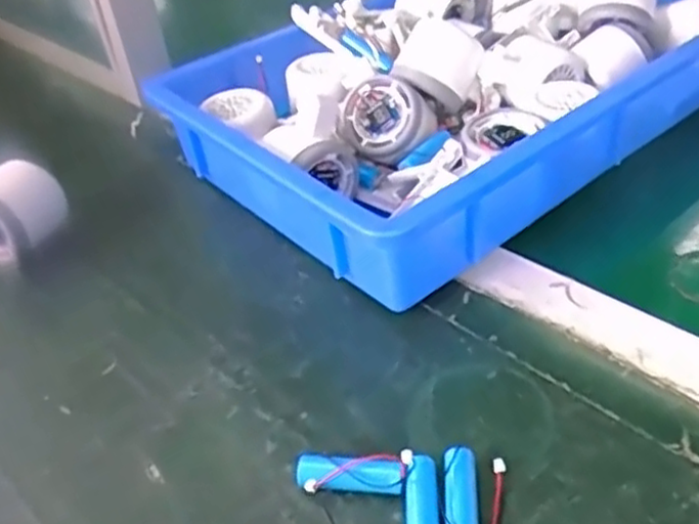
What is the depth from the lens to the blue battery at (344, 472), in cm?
33.8
